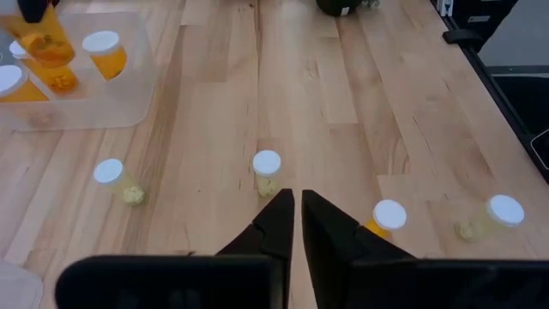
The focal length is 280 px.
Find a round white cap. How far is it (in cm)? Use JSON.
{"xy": [389, 211], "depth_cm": 23.7}
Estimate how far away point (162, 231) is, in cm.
29.1
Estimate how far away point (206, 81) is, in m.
0.412
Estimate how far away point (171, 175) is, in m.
0.326
